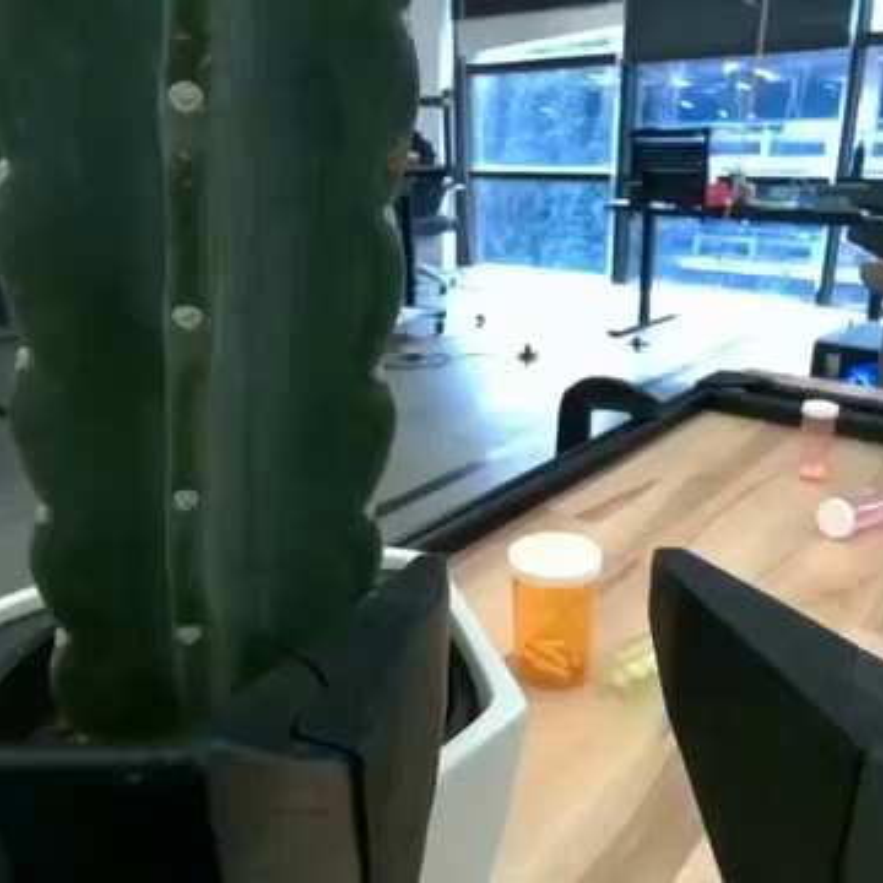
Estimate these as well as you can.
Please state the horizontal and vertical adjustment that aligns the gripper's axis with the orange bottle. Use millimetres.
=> right 27 mm, then down 144 mm
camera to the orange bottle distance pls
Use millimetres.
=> 377 mm
